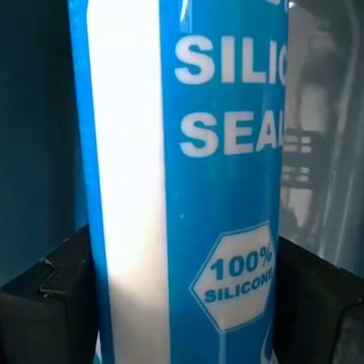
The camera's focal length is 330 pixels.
Relative to the gripper, where exactly is the blue silicone tube located at (179, 151): left/right, above/below, ahead/behind? Use inches.
Answer:
0.3 to the left; 1.6 up; 1.5 back
